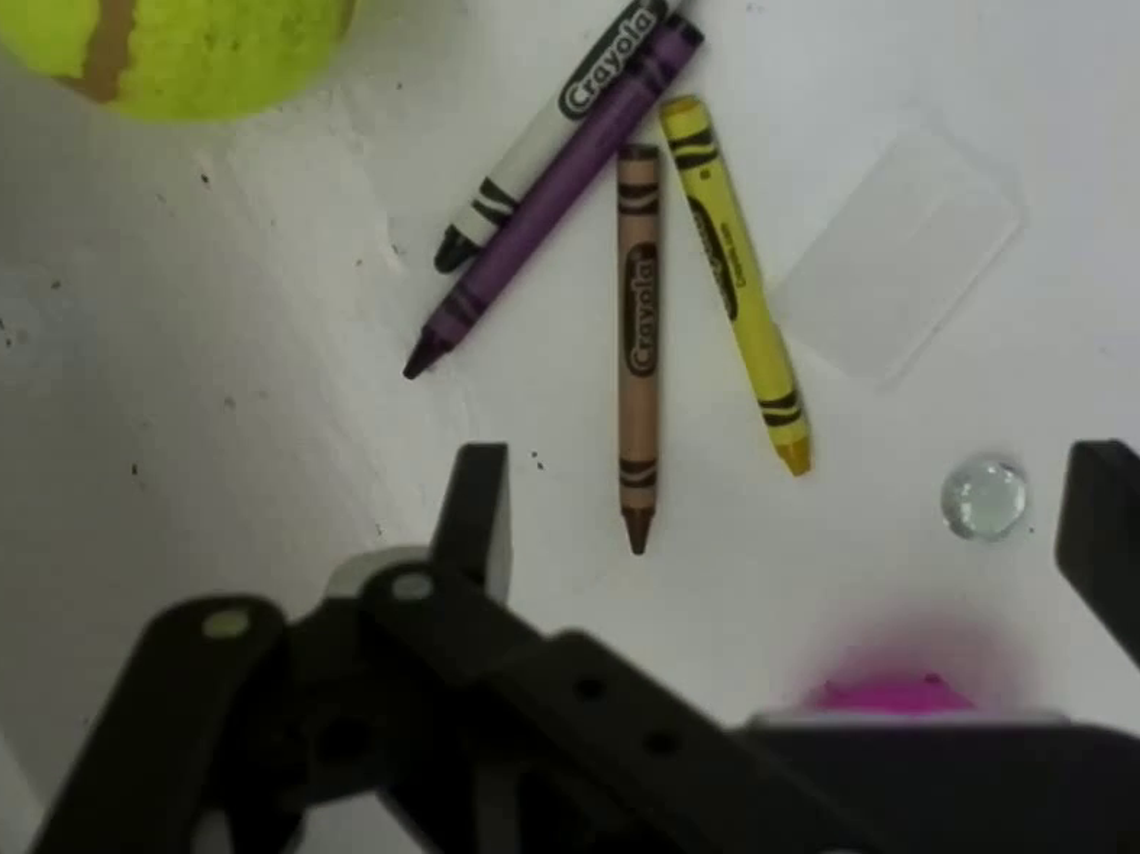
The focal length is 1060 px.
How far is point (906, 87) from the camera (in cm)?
21.5
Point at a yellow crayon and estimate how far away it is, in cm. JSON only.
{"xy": [740, 284], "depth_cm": 21.8}
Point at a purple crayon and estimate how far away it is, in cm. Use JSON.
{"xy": [554, 201], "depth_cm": 21.0}
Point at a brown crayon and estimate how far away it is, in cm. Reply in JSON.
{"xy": [640, 348], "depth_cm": 21.9}
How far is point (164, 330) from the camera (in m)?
0.218
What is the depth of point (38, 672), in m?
0.237
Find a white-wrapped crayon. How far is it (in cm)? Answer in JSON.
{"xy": [585, 91], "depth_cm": 20.4}
